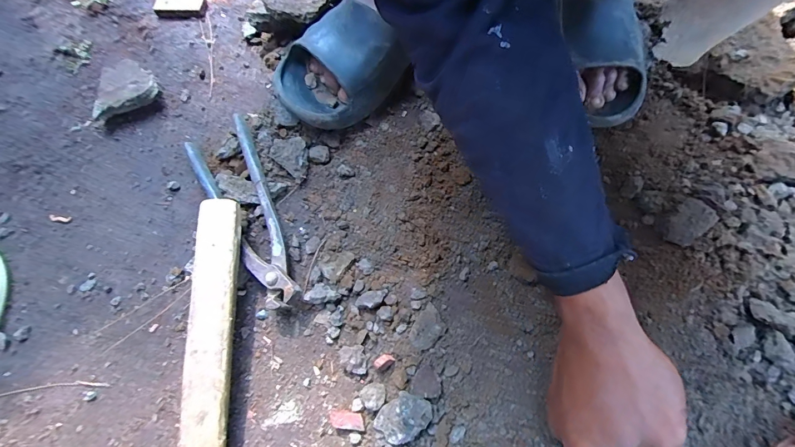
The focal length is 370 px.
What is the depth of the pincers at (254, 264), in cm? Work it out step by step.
Endpoints: (234, 123), (300, 290)
True span ~ 17.7 cm
Apparent span = sqrt((300 - 234)**2 + (290 - 123)**2) = 180 px
Distance from the camera = focal length * true span / apparent span = 370 * 17.7 / 180 = 36.4 cm
